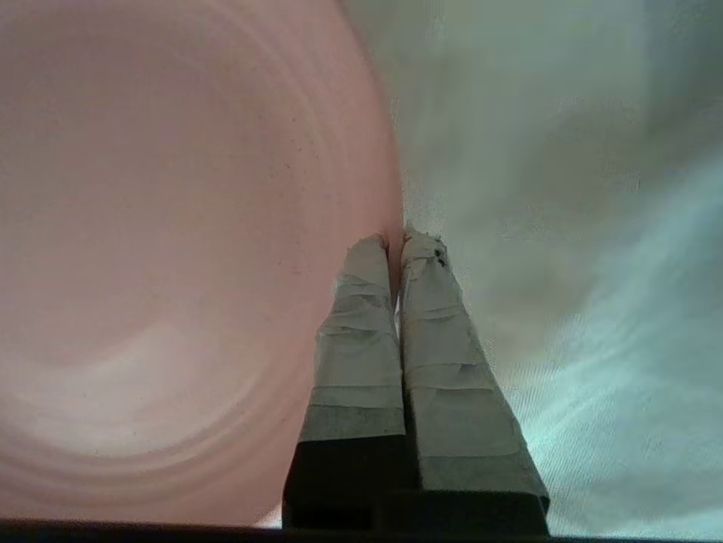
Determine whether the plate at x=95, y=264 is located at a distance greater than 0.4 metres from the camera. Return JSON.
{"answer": false}

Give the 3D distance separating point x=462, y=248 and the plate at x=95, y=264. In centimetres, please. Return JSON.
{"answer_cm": 12.4}

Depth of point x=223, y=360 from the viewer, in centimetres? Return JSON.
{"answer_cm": 16.7}

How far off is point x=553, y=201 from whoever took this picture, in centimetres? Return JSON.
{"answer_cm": 13.0}

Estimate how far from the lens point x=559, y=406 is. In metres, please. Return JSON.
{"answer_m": 0.143}

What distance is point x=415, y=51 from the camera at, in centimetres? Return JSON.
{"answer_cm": 13.3}

